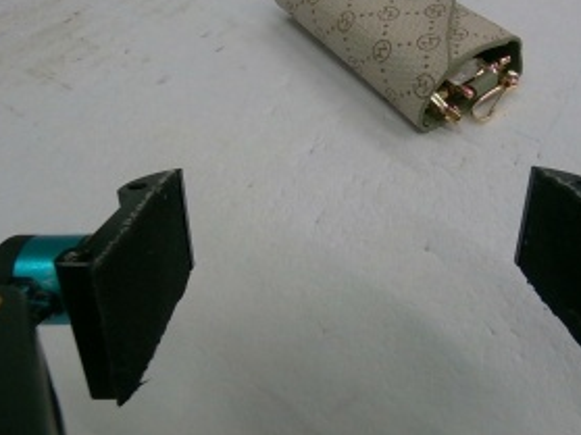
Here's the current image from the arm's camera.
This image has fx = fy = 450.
- What depth does the camera see the beige patterned key pouch at pixel column 388, row 40 at? Answer in cm. Round it. Digits only.
= 17
- The surface at column 98, row 61 is how far from the camera? Answer in cm. Round it. Digits only.
= 22
- For this image, is the camera closer to the surface at column 236, row 396 or not, when compared with the surface at column 521, row 100? (Y/N)
= Y
- Please report the distance between the lens and the surface at column 221, row 356. Answer in cm. Round it. Digits only.
= 13
- Let me know the depth of the surface at column 513, row 103. Answer in cm. Round it. Digits only.
= 19
- How far apart, point to point, are the surface at column 513, row 103 and the beige patterned key pouch at pixel column 388, row 40? Answer in cm. Round it. Digits only.
= 6
